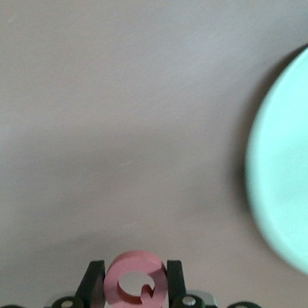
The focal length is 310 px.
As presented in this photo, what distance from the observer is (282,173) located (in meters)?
0.236

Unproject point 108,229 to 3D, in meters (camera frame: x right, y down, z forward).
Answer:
(-0.037, 0.061, 0.242)

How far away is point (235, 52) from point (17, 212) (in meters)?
0.205

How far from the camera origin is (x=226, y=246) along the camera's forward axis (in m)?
0.248

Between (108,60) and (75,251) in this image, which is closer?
(108,60)

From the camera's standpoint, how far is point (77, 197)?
0.237m

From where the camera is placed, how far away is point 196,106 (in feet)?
0.756

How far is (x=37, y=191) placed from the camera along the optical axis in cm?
23.5

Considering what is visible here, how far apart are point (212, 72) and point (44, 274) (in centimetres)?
20.7

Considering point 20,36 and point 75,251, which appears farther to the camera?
point 75,251

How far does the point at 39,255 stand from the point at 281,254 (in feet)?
0.621

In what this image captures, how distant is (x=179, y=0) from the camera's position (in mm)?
219

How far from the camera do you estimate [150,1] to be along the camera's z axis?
219mm

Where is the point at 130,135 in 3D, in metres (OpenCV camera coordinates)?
(-0.018, -0.014, 0.232)

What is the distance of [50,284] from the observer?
0.810 ft

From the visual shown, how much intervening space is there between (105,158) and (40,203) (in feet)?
0.203
